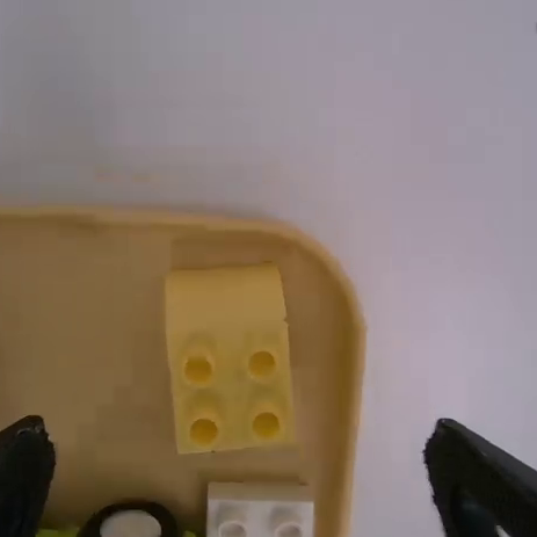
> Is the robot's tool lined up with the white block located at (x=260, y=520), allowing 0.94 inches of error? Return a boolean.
False
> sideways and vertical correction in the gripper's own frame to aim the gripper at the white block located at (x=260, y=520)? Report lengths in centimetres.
1 centimetre to the right and 5 centimetres down
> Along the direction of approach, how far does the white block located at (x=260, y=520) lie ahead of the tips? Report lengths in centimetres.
2 centimetres
